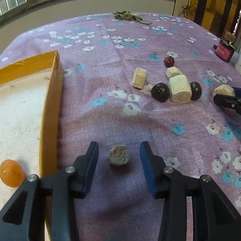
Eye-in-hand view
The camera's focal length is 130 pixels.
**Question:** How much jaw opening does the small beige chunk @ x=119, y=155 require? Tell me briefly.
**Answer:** It measures about 2.0 centimetres.

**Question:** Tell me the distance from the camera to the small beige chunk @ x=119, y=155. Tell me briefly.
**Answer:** 11.9 centimetres.

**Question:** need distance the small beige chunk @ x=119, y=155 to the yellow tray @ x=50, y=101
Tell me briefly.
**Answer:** 9.5 centimetres or so.

